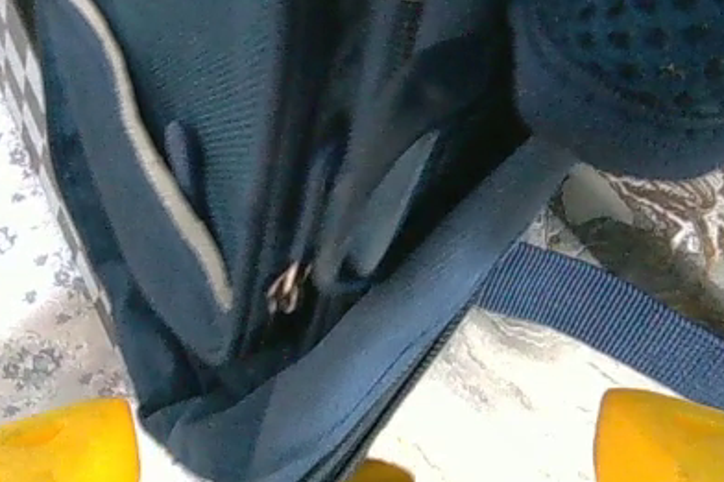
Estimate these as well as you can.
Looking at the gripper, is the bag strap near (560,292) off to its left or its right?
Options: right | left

right

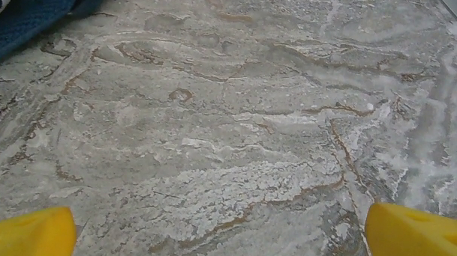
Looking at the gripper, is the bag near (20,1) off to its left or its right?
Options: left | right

left

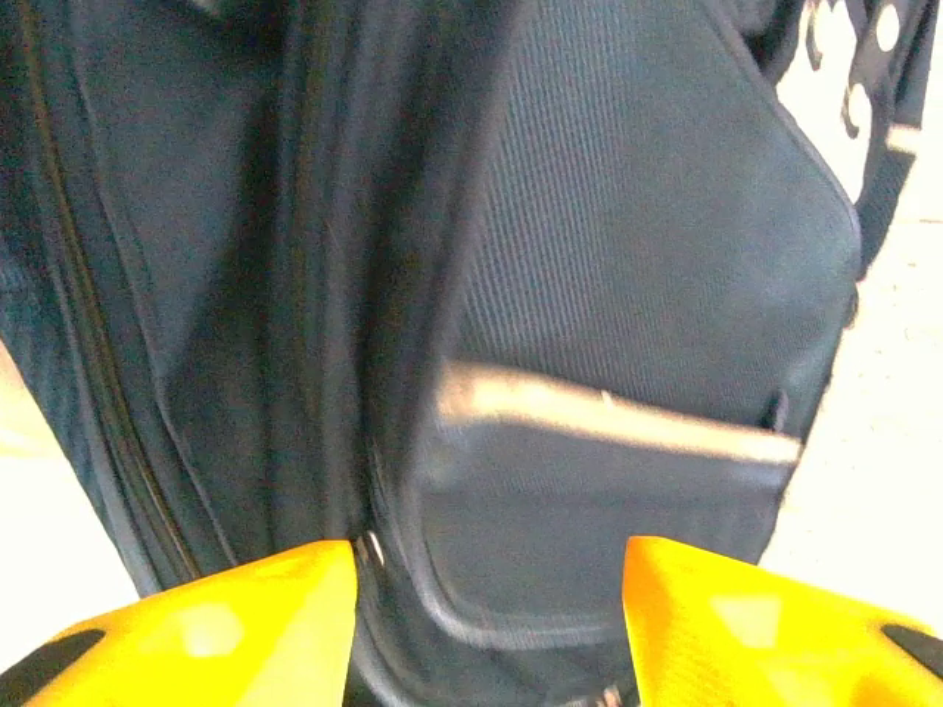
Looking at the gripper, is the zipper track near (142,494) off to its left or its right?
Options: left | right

left

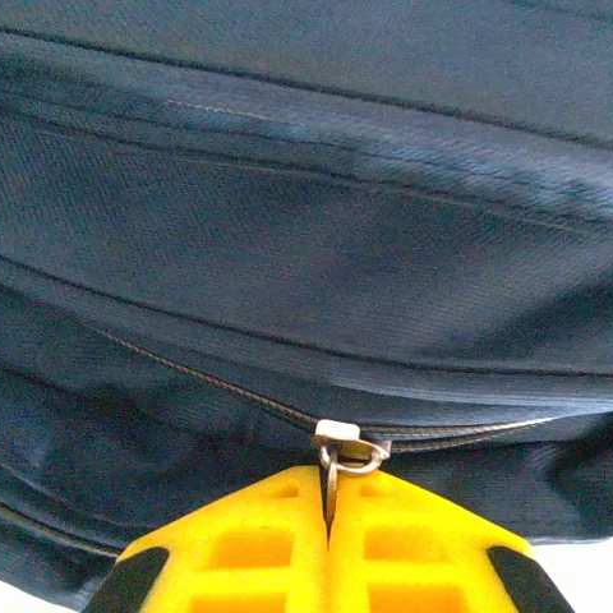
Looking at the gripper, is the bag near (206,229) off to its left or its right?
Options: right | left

left

